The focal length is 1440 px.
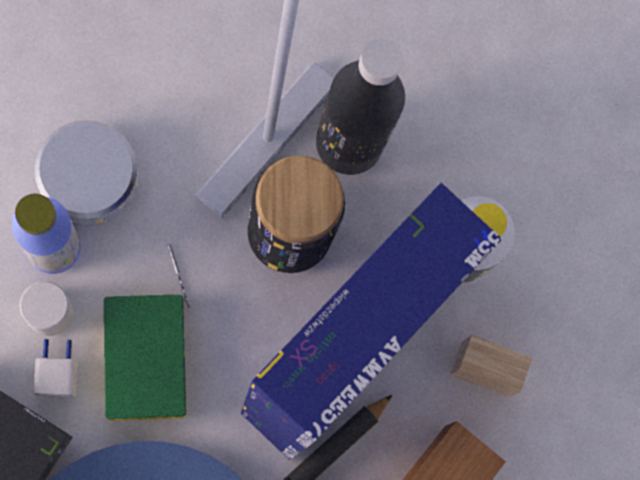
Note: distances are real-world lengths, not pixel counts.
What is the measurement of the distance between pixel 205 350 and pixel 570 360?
31.4 centimetres

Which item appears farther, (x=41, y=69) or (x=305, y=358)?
(x=41, y=69)

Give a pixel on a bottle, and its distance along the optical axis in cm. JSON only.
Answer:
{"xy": [362, 109], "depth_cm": 109.4}

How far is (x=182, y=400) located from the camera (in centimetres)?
117.9

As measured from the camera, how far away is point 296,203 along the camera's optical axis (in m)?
1.105

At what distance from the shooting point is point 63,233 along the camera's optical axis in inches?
43.99

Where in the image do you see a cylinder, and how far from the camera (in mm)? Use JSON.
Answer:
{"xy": [46, 308], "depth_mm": 1163}

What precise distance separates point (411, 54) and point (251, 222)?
9.40 inches

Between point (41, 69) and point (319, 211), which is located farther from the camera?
point (41, 69)

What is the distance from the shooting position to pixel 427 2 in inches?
50.82

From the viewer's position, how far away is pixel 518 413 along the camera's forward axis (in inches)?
48.23

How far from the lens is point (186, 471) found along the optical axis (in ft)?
3.869

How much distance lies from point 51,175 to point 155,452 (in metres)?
0.245

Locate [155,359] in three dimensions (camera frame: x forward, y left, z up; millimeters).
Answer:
(1184, 136, -99)

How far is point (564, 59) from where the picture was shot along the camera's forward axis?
50.82 inches

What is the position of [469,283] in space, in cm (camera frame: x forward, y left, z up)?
(123.9, -12.9, -3.8)

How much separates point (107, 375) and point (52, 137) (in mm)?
205

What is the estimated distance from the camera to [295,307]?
1.227 metres

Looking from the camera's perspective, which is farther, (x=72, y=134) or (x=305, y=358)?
(x=72, y=134)
